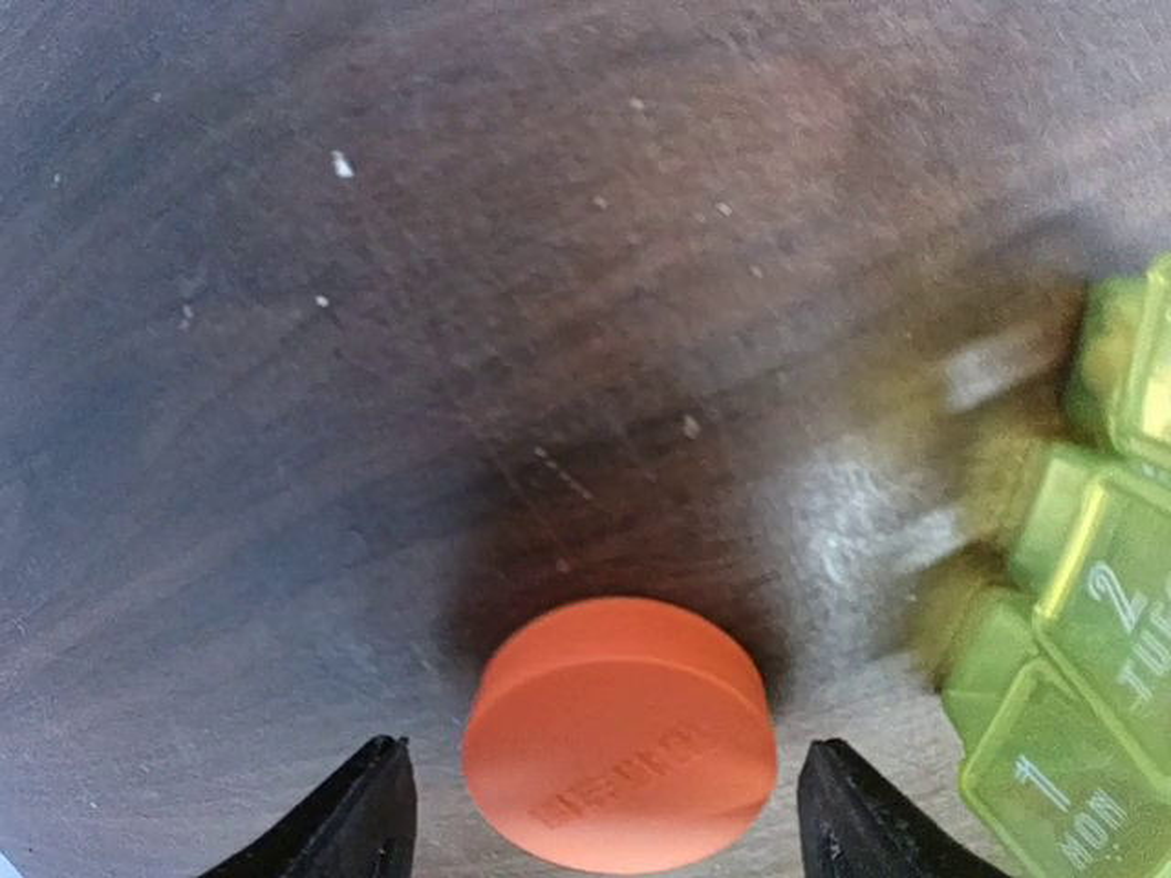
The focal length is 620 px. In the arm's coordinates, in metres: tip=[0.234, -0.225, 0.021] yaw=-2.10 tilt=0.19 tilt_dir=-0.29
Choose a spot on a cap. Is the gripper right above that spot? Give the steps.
Cap: pixel (619, 741)
Spot straight below the gripper: (608, 776)
Error right in the image ≈ 0.001 m
Error up in the image ≈ 0.011 m
Image right, in the arm's axes = (cos(yaw), sin(yaw)) = (cos(-2.10), sin(-2.10)) = (-0.505, -0.863)
Image up, in the arm's axes = (-sin(yaw), cos(yaw)) = (0.863, -0.505)
Move = error right × image right + error up × image up = 0.001 × (-0.505, -0.863) + 0.011 × (0.863, -0.505) = (0.009, -0.006) m
New position = tip + move = (0.234, -0.225) + (0.009, -0.006) = (0.243, -0.231) m
Length of the move = √(0.009² + (-0.006)²) = 0.011 m
Lined up (within 0.02 m)? 0.011 < 0.02, so yes
